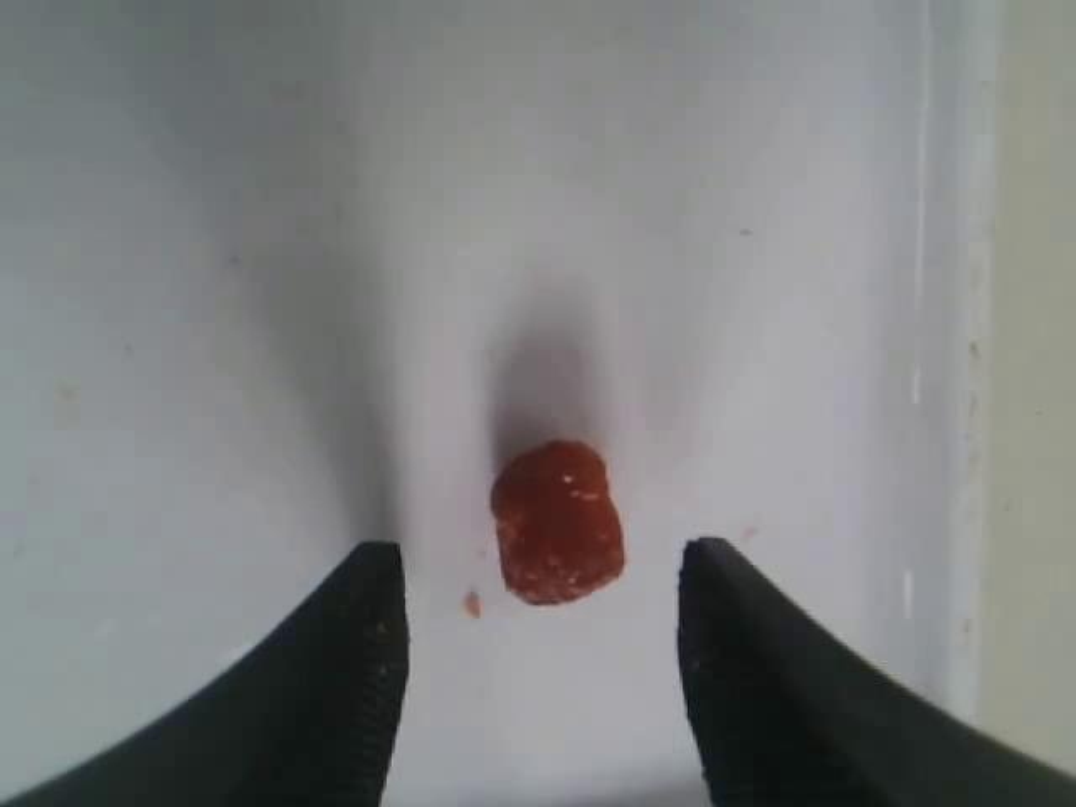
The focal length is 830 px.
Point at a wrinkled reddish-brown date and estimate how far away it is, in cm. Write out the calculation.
Location: (559, 522)
Edge pixels: (544, 446), (569, 600)
Apparent size = sqrt((569 - 544)^2 + (600 - 446)^2) = 156 px
Physical size: about 2.3 cm
Distance = focal length * physical size / apparent size = 830 * 2.3 / 156 = 12.2 cm
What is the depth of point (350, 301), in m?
0.129
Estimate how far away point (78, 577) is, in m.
0.123
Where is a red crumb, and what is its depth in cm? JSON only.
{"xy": [473, 604], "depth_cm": 13.8}
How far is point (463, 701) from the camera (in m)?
0.139
